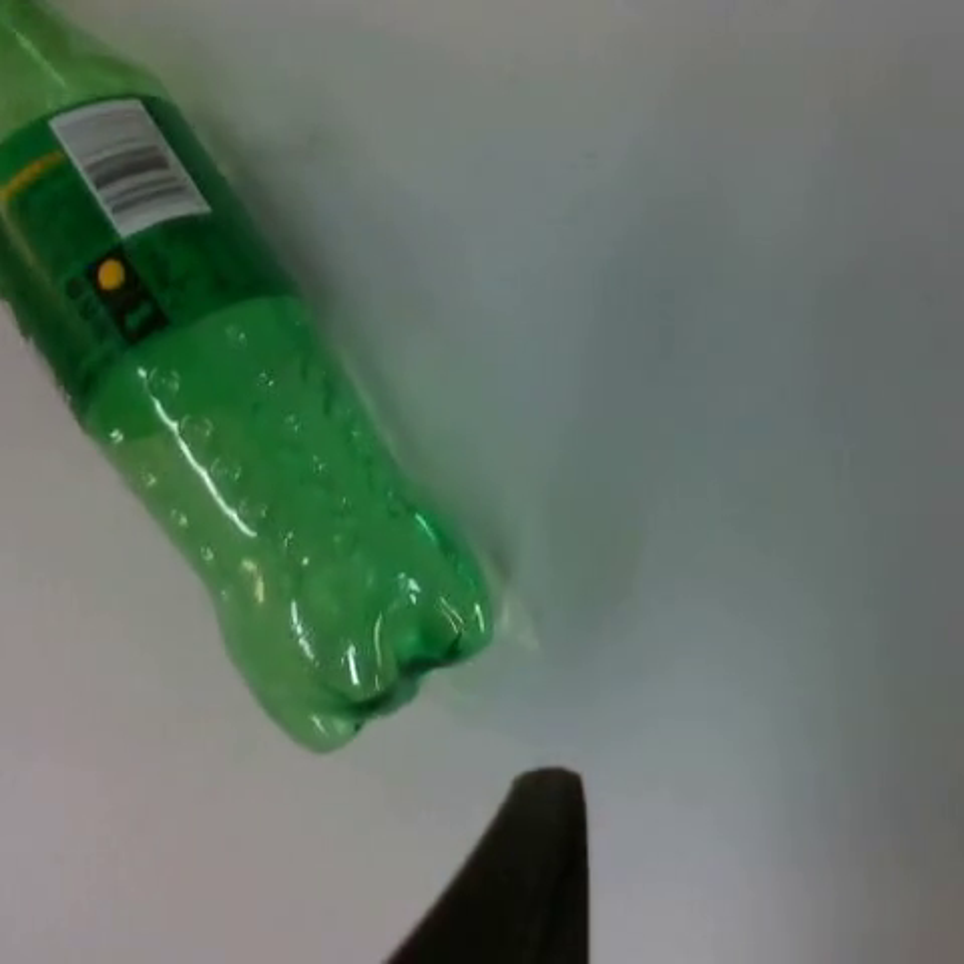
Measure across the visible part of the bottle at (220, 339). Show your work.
True size ≈ 5.9 cm
Edge pixels: (84, 429), (296, 290)
Apparent size = √((296 − 84)² + (429 − 290)²) = 254 px
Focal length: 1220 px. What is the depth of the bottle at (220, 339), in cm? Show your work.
Distance = focal length × true size / apparent size = 1220 × 5.9 / 254 = 28.3 cm
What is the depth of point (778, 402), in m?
0.33
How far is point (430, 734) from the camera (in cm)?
33.1
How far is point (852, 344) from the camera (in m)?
0.33
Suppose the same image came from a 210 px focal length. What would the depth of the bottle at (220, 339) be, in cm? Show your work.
Distance = focal length × true size / apparent size = 210 × 5.9 / 254 = 4.9 cm
